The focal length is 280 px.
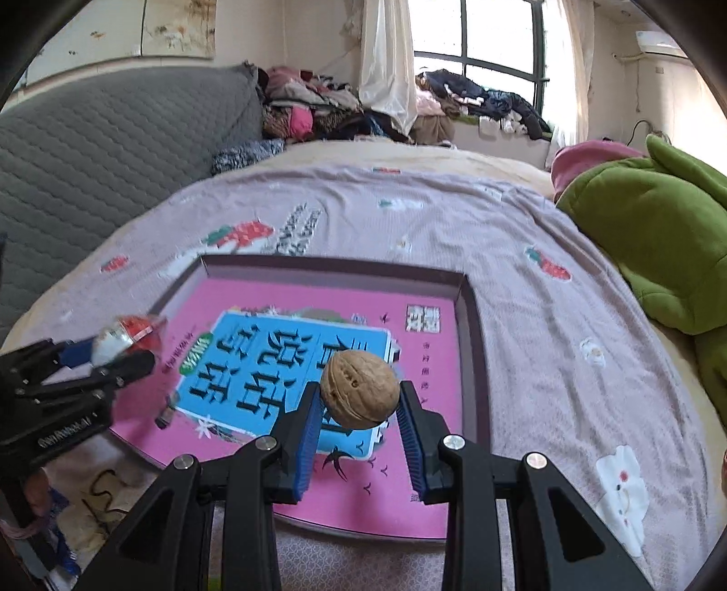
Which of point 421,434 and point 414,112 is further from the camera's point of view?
point 414,112

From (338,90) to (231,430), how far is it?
237.0cm

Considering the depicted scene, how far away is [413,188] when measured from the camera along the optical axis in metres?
0.516

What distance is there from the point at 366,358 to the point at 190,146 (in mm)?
1159

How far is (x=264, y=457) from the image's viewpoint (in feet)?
0.220

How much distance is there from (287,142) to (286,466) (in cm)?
163.1

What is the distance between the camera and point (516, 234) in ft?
1.195

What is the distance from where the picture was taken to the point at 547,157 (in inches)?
73.24

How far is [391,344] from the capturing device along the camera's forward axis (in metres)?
0.228

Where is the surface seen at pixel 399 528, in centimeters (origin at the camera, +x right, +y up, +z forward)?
(2.2, -12.1, 12.6)

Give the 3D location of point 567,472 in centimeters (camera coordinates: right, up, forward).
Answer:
(14.6, -10.9, 13.4)

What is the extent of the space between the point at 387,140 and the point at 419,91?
0.989 m

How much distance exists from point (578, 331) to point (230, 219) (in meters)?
0.533

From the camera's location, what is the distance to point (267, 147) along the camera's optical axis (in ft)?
3.434

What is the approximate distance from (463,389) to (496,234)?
27.9 cm

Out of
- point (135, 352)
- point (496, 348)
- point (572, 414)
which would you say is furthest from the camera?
point (496, 348)

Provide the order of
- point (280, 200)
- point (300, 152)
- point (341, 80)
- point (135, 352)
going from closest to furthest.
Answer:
point (135, 352) < point (280, 200) < point (300, 152) < point (341, 80)

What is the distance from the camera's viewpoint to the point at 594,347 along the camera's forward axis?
211 millimetres

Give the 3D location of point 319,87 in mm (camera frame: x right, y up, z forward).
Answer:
(-295, 1653, 1478)

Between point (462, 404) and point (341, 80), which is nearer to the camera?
point (462, 404)

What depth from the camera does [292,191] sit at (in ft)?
1.718

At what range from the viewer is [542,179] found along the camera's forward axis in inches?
32.06

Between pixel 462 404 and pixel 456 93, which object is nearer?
pixel 462 404
